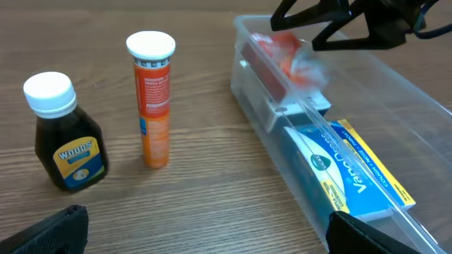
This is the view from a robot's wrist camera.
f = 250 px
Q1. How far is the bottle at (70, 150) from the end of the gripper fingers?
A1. roughly 0.150 m

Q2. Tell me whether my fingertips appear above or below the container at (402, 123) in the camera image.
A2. below

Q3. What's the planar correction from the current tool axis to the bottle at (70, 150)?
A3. 0.108 m left, 0.029 m down

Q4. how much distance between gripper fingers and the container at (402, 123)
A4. roughly 0.271 m

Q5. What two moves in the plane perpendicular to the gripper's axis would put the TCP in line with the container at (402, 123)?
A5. 0.208 m right, 0.036 m down

